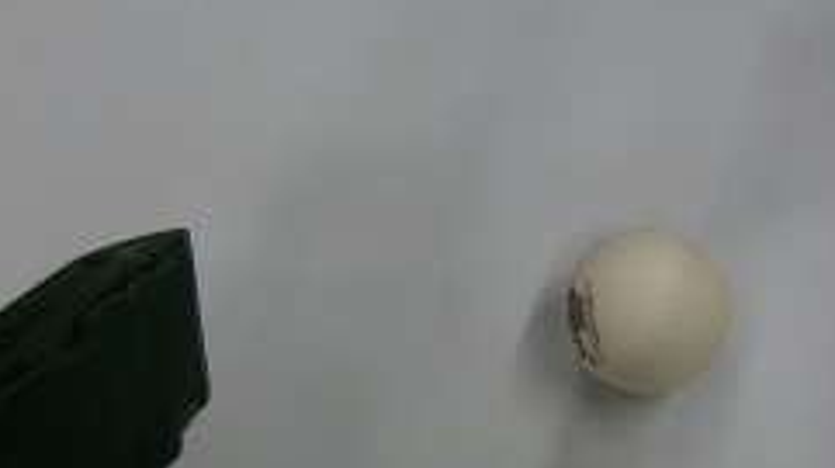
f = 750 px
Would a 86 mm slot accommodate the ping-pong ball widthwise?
Yes.

